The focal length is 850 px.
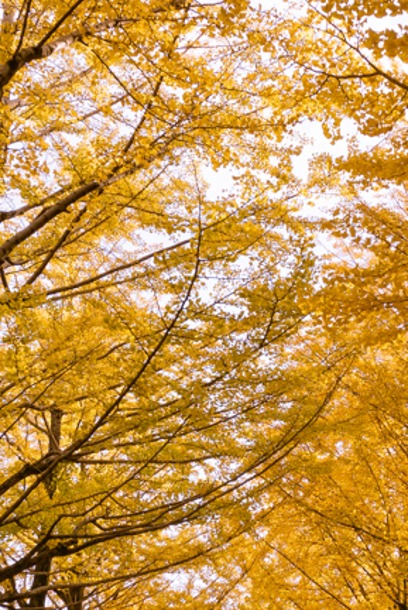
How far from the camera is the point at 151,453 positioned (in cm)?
810

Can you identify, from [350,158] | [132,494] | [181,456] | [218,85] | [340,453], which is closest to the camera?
[350,158]

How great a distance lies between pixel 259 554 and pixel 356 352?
7.94 meters

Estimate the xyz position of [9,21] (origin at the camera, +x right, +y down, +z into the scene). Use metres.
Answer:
(-1.77, -2.56, 8.11)

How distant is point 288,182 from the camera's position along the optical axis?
765 cm

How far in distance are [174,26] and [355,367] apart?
5128 millimetres

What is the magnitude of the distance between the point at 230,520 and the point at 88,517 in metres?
2.21

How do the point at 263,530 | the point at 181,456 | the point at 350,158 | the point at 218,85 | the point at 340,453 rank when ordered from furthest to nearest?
the point at 263,530, the point at 340,453, the point at 181,456, the point at 218,85, the point at 350,158

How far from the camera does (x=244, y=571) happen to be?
14512 mm

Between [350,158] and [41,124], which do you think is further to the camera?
[41,124]

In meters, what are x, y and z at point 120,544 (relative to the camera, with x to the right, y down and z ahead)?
(-1.31, 3.77, 13.10)

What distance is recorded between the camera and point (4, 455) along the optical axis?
1102cm

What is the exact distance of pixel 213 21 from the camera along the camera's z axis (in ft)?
18.9

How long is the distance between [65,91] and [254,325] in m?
2.89

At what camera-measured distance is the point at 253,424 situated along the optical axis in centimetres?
854

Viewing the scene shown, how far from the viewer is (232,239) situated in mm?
6919

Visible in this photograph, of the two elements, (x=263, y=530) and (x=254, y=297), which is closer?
(x=254, y=297)

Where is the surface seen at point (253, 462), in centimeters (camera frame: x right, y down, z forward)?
(48, 154, 815)

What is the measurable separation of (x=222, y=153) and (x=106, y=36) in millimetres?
1308

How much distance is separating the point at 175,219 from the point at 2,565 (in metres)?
7.14

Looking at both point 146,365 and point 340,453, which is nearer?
point 146,365

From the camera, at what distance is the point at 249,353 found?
7305 millimetres

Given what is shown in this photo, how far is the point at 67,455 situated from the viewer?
282 inches
